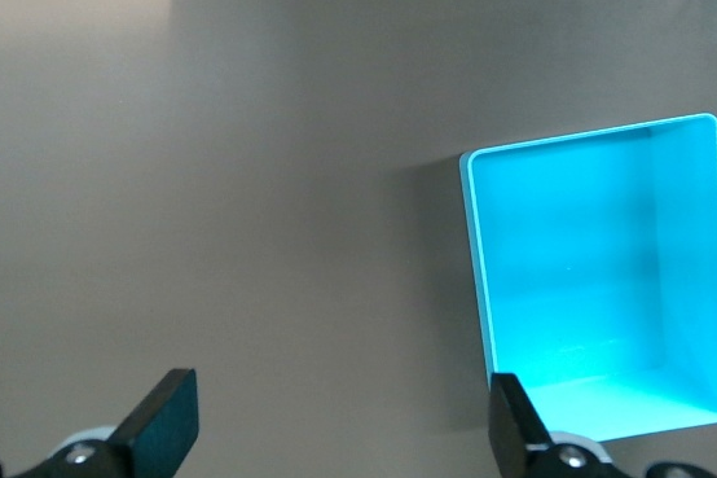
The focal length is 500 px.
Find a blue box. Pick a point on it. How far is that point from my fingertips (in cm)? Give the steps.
Where the fingertips would meet: at (348, 384), depth ≈ 16.4 cm
Blue box: at (598, 277), depth ≈ 56.8 cm
Forward = object depth − fingertip depth = 56.8 − 16.4 = 40.4 cm
Right of the fingertips ≈ 25.8 cm
Down from the fingertips ≈ 2.7 cm
Distance = √(forward² + right² + down²) = √(40.4² + 25.8² + 2.7²) = 48.0 cm
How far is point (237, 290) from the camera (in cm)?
55.4
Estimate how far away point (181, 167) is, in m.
0.54
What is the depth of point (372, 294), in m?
0.56
